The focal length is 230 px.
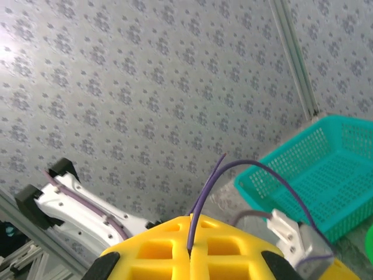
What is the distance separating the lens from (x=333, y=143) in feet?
2.13

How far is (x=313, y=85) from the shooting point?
84.3cm

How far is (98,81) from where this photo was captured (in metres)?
0.64

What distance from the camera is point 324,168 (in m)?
0.63

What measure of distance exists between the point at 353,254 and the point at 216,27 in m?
0.67

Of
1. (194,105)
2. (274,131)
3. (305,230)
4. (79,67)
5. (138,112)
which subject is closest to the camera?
(305,230)

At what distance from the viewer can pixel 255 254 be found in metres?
0.06

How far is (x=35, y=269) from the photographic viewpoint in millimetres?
939

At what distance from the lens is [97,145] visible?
0.68 metres

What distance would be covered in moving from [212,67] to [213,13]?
0.16 m

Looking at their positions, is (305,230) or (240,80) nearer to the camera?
(305,230)

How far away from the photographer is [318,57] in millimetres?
752

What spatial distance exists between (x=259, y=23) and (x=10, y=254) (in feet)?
4.88

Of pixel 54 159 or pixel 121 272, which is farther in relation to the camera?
pixel 54 159

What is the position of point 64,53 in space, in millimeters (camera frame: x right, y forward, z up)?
(-322, 594, 229)

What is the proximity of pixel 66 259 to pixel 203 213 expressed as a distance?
0.45m

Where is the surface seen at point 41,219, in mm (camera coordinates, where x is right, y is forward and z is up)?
(-242, 374, -132)
